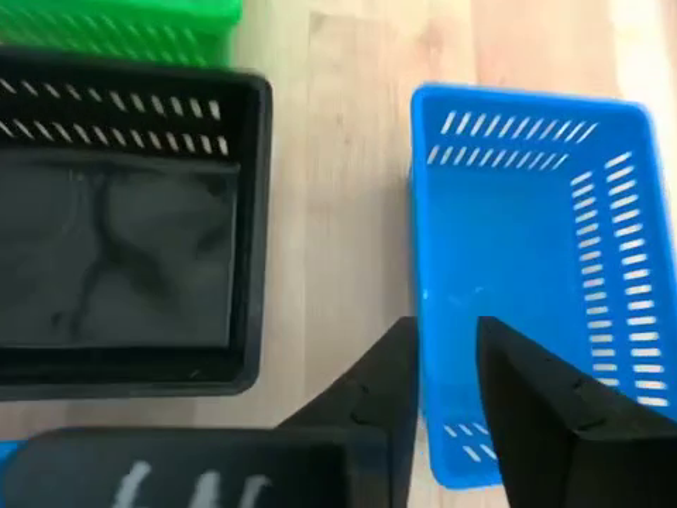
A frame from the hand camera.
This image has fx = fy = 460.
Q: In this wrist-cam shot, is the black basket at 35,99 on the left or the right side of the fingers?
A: left
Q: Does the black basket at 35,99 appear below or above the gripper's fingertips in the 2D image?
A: above
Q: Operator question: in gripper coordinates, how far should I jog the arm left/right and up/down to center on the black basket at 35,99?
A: 14.1 centimetres left, then 5.1 centimetres up
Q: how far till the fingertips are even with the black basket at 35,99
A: 7.4 centimetres
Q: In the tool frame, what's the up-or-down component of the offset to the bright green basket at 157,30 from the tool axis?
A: 7.5 centimetres up
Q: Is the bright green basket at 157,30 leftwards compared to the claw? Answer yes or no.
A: yes
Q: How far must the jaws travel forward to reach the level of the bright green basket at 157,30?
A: 8.7 centimetres
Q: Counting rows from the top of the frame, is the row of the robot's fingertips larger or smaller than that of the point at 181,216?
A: larger
